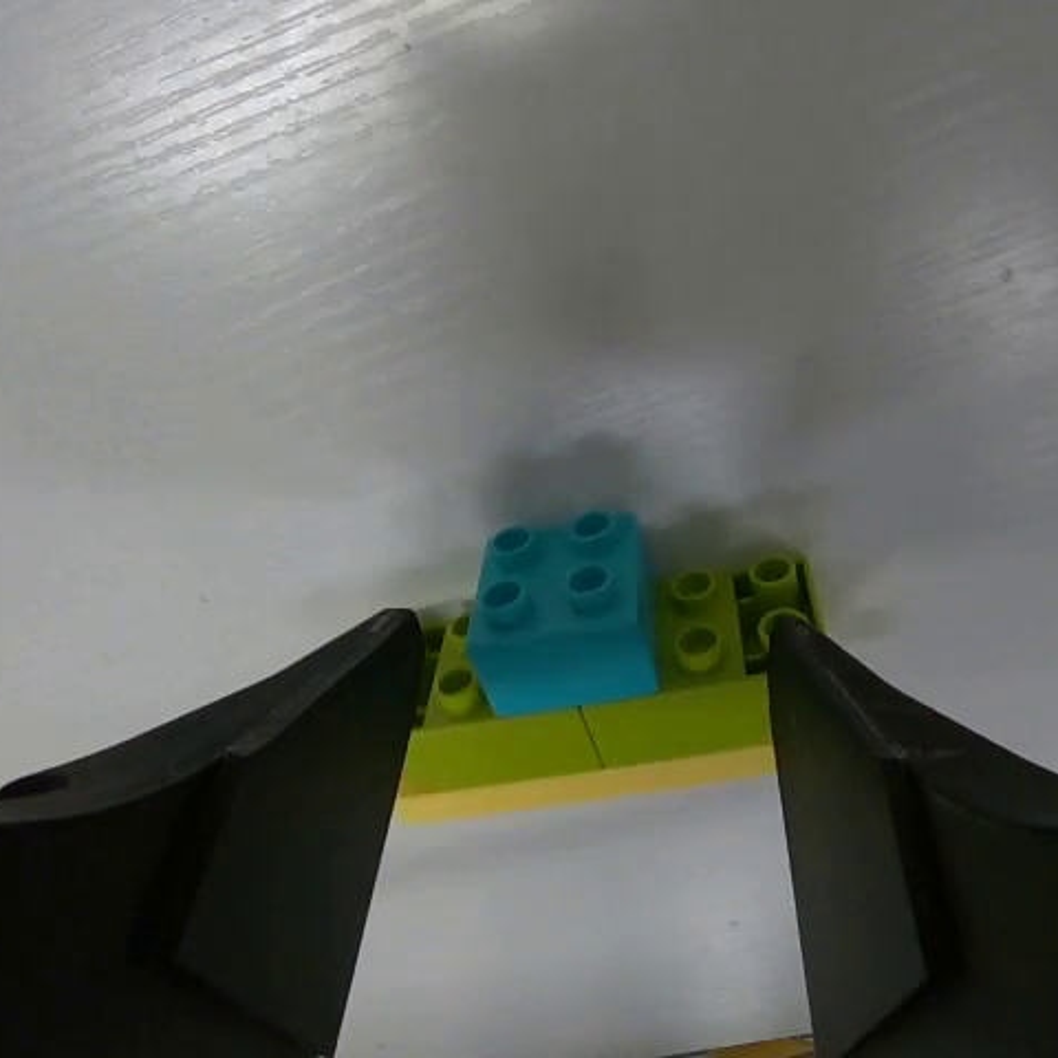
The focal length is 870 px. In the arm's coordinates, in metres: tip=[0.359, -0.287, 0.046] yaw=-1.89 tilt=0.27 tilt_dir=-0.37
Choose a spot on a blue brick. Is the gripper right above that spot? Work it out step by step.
Blue brick: at (563, 616)
Going straight down, the gripper lands at: (584, 633)
Error right in the picture ≈ -0.003 m
Error up in the picture ≈ 0.007 m
Picture right, in the arm's axes = (cos(yaw), sin(yaw)) = (cos(-1.89), sin(-1.89)) = (-0.314, -0.949)
Picture up, in the arm's axes = (-sin(yaw), cos(yaw)) = (0.949, -0.314)
Move = error right × picture right + error up × picture up = -0.003 × (-0.314, -0.949) + 0.007 × (0.949, -0.314) = (0.008, 0.001) m
New position = tip + move = (0.359, -0.287) + (0.008, 0.001) = (0.367, -0.286) m
Length of the move = √(0.008² + 0.001²) = 0.008 m
Lined up (within 0.02 m)? 0.008 < 0.02, so yes
